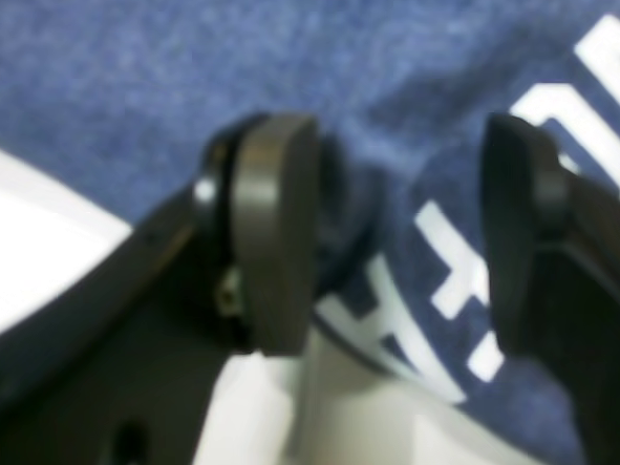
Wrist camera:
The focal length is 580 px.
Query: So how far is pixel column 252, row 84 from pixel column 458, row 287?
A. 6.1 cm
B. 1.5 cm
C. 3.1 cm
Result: A
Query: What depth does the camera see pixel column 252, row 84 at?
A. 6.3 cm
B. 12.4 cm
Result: B
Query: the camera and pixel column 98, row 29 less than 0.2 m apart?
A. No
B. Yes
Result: B
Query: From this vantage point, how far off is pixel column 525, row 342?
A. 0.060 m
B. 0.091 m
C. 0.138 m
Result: B
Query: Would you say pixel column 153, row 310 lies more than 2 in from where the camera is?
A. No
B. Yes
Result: B
